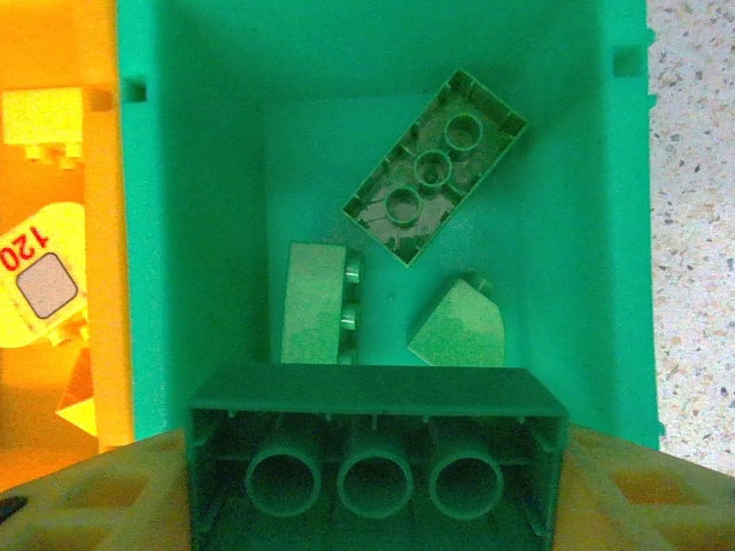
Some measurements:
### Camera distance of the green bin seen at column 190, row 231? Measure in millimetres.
~118 millimetres

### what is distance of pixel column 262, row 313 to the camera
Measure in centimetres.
~17.0 centimetres

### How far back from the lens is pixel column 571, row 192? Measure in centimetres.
~11.6 centimetres

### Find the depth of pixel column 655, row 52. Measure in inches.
~6.6 inches

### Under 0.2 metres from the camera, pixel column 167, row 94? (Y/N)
Y

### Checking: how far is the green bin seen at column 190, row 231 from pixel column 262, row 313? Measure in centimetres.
~5.8 centimetres

